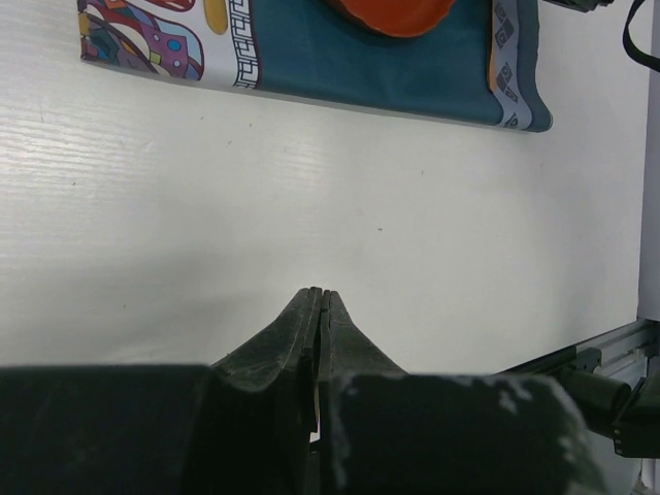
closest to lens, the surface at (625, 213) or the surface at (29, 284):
The surface at (29, 284).
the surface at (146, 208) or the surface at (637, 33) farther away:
The surface at (637, 33).
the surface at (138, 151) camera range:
19.8 cm.
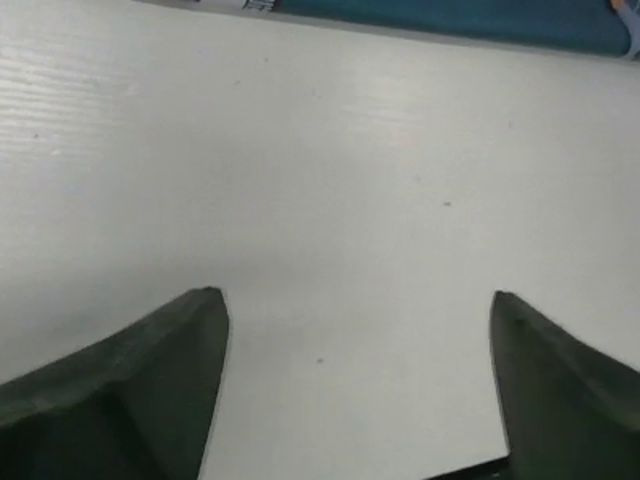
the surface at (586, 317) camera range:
37.9 cm.
